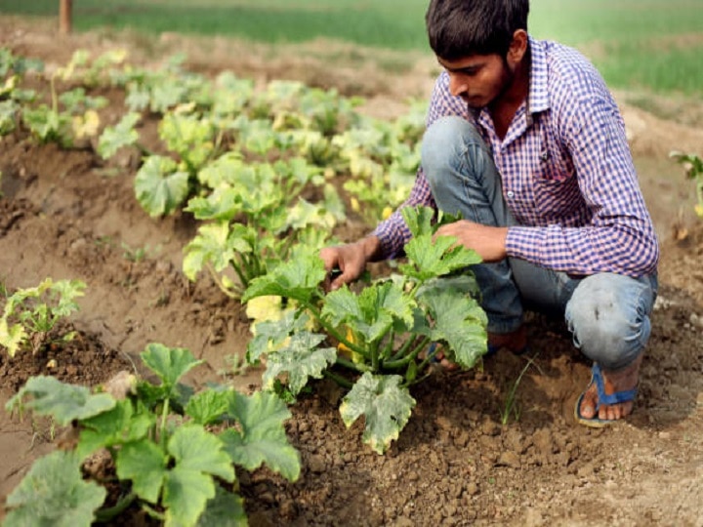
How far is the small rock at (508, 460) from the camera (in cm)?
324.0
